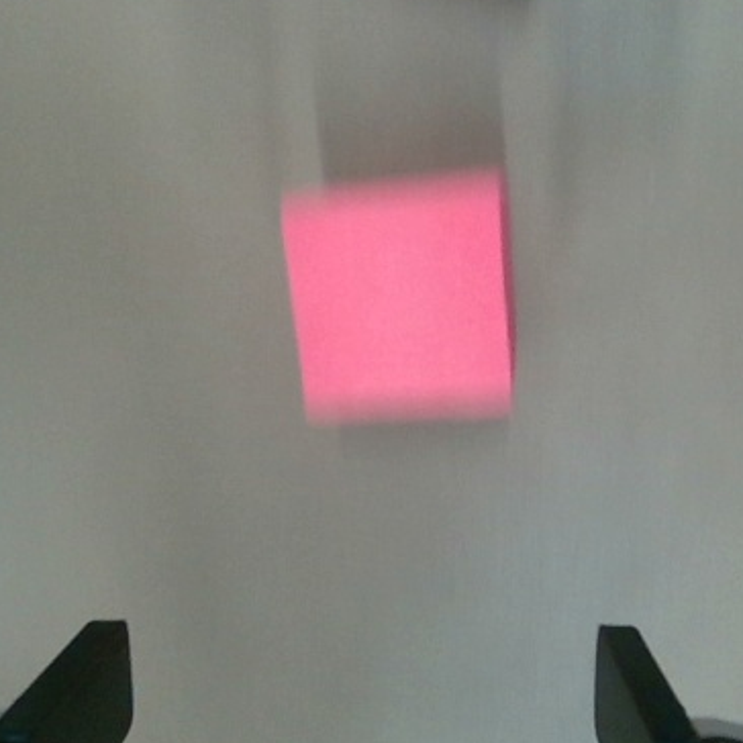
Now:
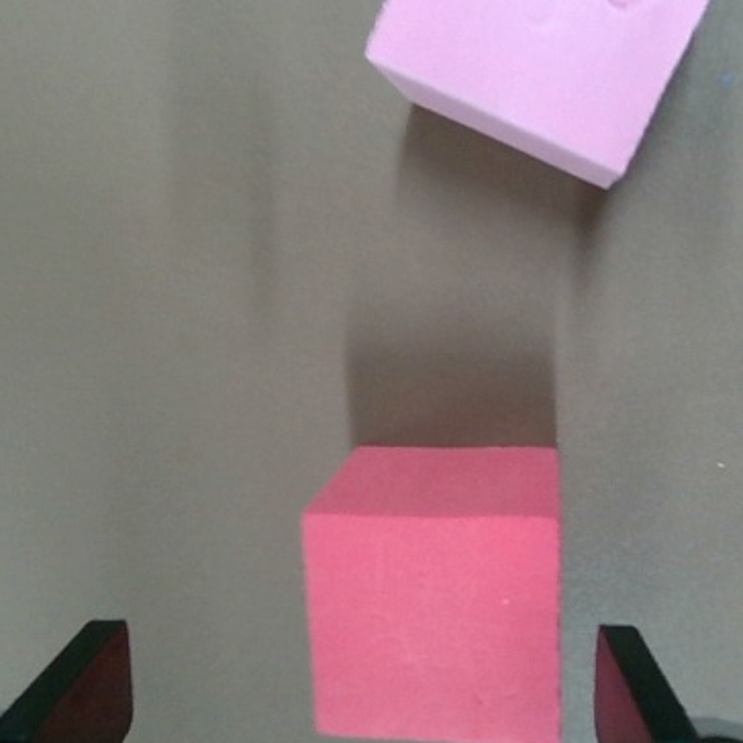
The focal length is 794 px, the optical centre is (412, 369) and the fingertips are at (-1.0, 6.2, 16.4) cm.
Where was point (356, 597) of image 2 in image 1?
[332, 280]
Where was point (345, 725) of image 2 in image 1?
[329, 392]
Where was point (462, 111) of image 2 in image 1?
out of view
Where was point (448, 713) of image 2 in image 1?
[415, 371]
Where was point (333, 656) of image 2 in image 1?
[315, 332]
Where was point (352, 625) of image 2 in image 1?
[330, 305]
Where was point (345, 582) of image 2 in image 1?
[323, 268]
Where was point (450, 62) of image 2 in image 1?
out of view
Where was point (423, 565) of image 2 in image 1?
[388, 245]
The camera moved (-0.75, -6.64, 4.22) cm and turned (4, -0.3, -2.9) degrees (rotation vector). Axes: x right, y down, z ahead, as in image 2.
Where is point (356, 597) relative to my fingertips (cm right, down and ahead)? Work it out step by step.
Same point in image 1: (332, 280)
Lens distortion: small
Without the rotation = (332, 280) rotated by (-4, 0.3, 2.9) degrees = (340, 332)
Shift in y = 332 - 597 = -265 px
Pixels from centre = 332 - 369 = -37 px
Depth = (focal length * move down - pixels from centre * move ahead) / shift = (794 * (-6.64) - (-37) * 4.22) / (-265) = (-5272.16 - (-156.14)) / (-265) = -5116.02 / (-265) = 19.3 cm
Right of the camera = (x - centre x) * depth / focal length = (356 - 412) * 19.3 / 794 = -1.4 cm
Down from the camera = (y - centre y) * depth / focal length = (597 - 369) * 19.3 / 794 = 5.5 cm
From the fingertips = (right, down, depth) - fingertips = (-1.4, 5.5, 19.3) - (-1.0, 6.2, 16.4) = (-0.4, -0.7, 2.9) cm
Is that point where the fingertips would close? no
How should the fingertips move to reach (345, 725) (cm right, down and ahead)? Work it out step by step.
Same point in image 1: (329, 392)
Lens distortion: small
Without the rotation = (329, 392) rotated by (-4, 0.3, 2.9) degrees = (330, 443)
Shift in y = 443 - 725 = -282 px
Pixels from centre = 443 - 369 = 74 px
Depth = (focal length * move down - pixels from centre * move ahead) / shift = (794 * (-6.64) - 74 * 4.22) / (-282) = (-5272.16 - 312.28) / (-282) = -5584.44 / (-282) = 19.8 cm
Right of the camera = (x - centre x) * depth / focal length = (345 - 412) * 19.8 / 794 = -1.7 cm
Down from the camera = (y - centre y) * depth / focal length = (725 - 369) * 19.8 / 794 = 8.9 cm
From the fingertips = (right, down, depth) - fingertips = (-1.7, 8.9, 19.8) - (-1.0, 6.2, 16.4) = (-0.7, 2.7, 3.4) cm
Is that point where the fingertips would close? no
